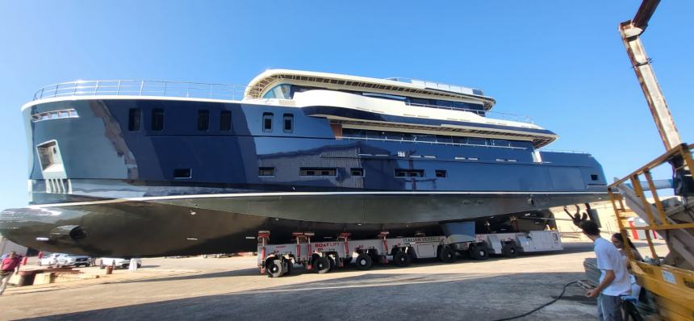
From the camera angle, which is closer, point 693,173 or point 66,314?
point 693,173

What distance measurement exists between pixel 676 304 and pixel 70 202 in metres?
11.9

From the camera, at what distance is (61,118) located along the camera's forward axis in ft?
29.9

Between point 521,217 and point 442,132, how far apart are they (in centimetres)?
559

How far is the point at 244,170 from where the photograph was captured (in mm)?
9492

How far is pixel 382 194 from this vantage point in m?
10.7

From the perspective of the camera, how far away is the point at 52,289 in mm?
9820

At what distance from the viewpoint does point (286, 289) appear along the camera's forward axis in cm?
744

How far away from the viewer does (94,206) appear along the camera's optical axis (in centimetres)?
875

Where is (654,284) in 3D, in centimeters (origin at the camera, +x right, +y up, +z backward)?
(306, -124, -325)

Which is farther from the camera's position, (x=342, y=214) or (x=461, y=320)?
(x=342, y=214)

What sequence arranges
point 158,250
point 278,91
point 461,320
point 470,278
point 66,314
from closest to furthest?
point 461,320 < point 66,314 < point 470,278 < point 158,250 < point 278,91

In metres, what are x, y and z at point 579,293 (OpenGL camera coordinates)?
(4.00, -2.28, -5.61)

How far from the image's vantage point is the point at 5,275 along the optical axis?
867 centimetres

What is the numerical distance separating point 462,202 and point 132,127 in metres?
11.0

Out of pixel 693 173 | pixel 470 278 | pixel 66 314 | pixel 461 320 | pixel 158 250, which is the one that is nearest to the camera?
pixel 693 173

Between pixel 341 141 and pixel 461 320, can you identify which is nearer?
pixel 461 320

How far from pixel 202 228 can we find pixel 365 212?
16.3ft

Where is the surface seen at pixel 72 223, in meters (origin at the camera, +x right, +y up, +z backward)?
(-7.39, -1.68, -8.77)

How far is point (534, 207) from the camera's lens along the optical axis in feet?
43.9

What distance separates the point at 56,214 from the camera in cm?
881

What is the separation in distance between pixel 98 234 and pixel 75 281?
5.79 m

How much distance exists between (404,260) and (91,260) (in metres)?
27.8
